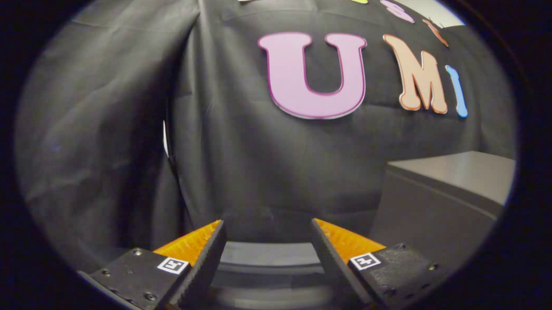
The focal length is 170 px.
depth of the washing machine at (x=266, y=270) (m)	0.236
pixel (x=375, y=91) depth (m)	0.363
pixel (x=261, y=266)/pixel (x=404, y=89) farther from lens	pixel (x=404, y=89)
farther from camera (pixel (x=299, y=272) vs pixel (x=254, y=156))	pixel (x=254, y=156)
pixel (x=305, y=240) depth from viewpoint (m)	0.464
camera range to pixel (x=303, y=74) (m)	0.364
